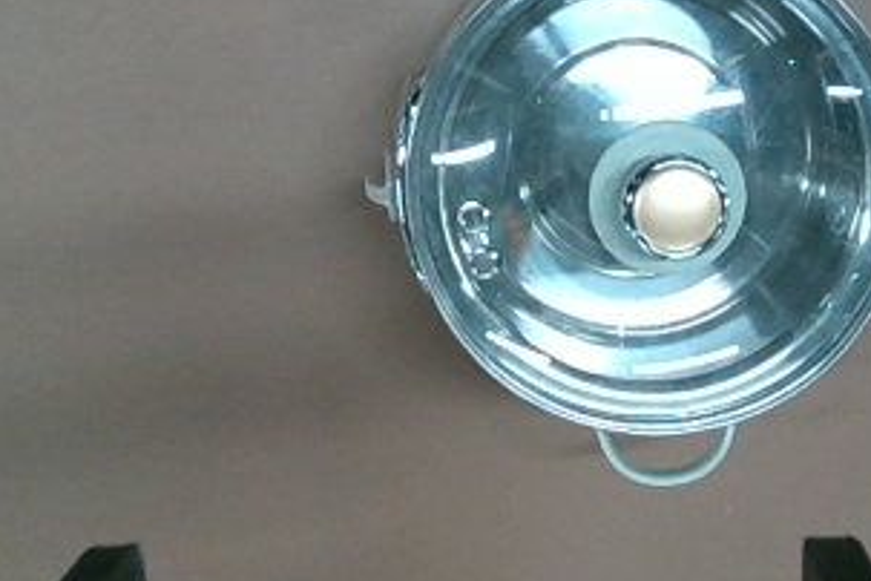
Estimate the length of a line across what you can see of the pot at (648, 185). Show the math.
Actual size ≈ 24.6 cm
Edge pixels: (472, 10), (843, 350)
Size in pixels = √((843 - 472)² + (350 - 10)²) = 503 px
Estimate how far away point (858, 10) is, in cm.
64.6
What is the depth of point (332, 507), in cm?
67.6
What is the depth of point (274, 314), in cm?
65.9
